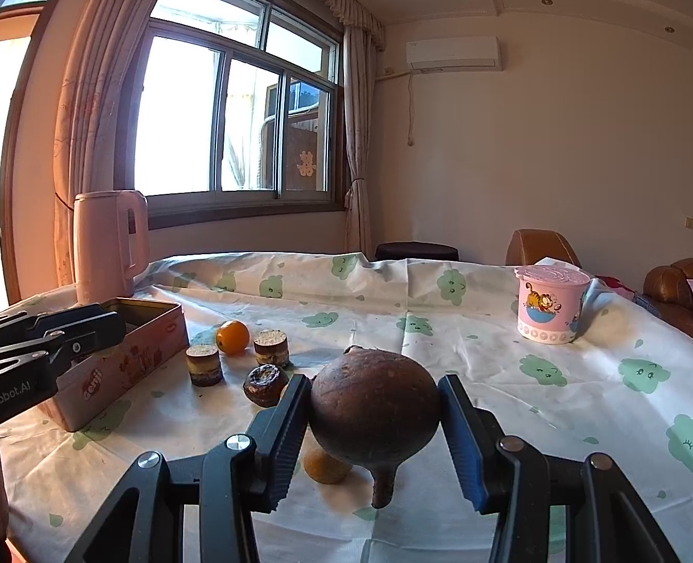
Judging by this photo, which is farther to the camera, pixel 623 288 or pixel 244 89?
pixel 244 89

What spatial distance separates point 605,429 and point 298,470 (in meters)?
0.23

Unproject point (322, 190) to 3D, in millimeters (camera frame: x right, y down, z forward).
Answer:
(-195, -717, 2427)

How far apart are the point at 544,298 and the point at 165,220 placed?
4.824 feet

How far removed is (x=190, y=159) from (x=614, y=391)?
1.79 meters

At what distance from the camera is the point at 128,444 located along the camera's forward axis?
16.8 centimetres

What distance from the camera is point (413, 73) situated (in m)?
2.30

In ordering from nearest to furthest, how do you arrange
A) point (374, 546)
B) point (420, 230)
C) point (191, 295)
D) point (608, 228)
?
point (374, 546) < point (191, 295) < point (608, 228) < point (420, 230)

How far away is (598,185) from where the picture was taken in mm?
1743

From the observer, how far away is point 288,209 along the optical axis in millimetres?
1998

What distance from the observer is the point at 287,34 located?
6.085ft

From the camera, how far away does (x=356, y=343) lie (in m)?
0.34

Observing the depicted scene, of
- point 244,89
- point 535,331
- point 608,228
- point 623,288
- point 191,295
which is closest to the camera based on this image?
point 535,331

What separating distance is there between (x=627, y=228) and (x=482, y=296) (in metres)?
2.31

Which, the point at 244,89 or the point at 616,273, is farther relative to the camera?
the point at 616,273

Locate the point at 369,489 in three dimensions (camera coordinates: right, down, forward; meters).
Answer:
(0.011, 0.117, 0.151)

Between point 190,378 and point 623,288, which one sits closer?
point 190,378

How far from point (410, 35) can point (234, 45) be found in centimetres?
170.9

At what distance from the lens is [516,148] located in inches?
80.08

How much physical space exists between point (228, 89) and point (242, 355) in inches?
68.10

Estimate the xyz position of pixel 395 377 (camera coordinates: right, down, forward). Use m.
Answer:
(0.016, 0.031, 0.098)

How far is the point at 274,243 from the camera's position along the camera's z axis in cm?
192.7

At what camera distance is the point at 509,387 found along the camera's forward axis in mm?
246
